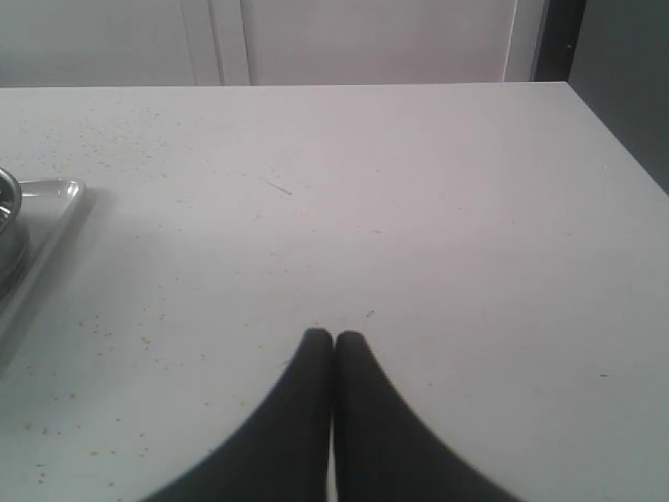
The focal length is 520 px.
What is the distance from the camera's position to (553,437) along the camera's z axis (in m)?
0.29

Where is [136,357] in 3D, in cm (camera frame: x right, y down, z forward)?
(-12.8, 6.9, 34.3)

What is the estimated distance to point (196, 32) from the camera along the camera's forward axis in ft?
2.59

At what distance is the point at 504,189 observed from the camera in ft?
1.59

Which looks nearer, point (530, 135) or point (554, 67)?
point (530, 135)

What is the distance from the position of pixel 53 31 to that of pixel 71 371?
0.68 metres

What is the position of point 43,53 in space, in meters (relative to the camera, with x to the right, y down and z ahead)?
(-0.463, -0.313, 0.826)

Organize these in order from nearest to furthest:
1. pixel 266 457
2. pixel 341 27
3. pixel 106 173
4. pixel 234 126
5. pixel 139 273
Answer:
pixel 266 457
pixel 139 273
pixel 106 173
pixel 234 126
pixel 341 27

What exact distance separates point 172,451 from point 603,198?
403 millimetres

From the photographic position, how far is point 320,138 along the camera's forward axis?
0.58 m

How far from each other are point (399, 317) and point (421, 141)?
262 mm

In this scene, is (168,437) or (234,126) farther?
(234,126)

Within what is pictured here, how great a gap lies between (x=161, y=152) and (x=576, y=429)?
0.46 meters

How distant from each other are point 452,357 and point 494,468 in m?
0.07

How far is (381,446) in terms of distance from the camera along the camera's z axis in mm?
74

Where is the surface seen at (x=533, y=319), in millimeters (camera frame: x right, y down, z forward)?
(134, 46, 358)

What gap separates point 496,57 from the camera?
0.82 m

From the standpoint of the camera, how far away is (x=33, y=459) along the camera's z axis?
11.44 inches

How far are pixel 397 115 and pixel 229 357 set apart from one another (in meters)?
0.39

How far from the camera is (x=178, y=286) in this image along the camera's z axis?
394 millimetres

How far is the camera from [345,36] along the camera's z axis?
797mm

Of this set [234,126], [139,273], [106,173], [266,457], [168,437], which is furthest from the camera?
[234,126]

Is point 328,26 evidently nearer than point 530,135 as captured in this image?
No
